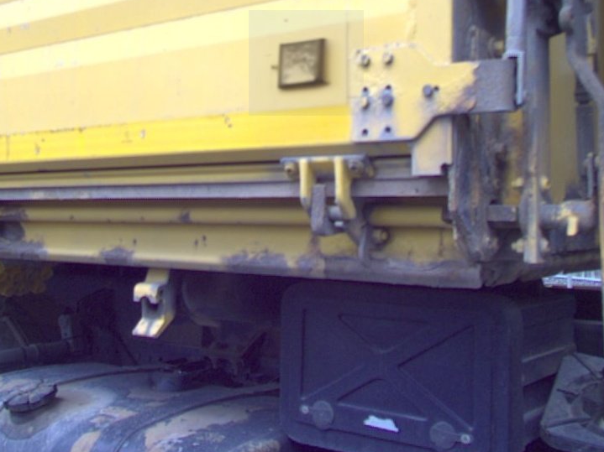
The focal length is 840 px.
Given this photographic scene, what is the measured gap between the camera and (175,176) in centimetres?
140

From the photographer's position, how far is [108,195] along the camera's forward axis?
1523mm

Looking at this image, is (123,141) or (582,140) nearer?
(582,140)

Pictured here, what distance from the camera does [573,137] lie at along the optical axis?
51.7 inches

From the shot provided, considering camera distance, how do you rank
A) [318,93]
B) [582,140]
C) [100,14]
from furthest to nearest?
[100,14] → [318,93] → [582,140]

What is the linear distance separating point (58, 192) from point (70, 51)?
0.44m

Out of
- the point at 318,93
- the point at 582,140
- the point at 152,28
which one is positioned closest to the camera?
the point at 582,140

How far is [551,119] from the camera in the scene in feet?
3.43

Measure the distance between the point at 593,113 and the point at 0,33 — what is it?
123 cm

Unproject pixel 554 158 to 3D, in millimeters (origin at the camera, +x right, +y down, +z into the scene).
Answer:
(305, -82, 1073)

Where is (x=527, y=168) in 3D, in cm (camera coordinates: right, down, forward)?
(26, -7, 104)

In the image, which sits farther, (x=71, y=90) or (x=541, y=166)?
(x=71, y=90)

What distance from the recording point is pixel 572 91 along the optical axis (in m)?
1.33

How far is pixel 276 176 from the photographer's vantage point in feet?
4.65

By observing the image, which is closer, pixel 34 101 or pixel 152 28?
pixel 152 28

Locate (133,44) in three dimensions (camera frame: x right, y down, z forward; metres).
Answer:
(-0.36, -0.38, 1.76)

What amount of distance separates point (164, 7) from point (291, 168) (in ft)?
1.84

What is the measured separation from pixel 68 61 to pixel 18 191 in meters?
0.41

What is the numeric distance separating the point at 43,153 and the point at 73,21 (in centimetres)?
30

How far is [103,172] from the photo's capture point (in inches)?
59.3

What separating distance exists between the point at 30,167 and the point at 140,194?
24 centimetres

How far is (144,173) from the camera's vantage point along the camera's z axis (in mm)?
1444

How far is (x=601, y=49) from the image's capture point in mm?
1307
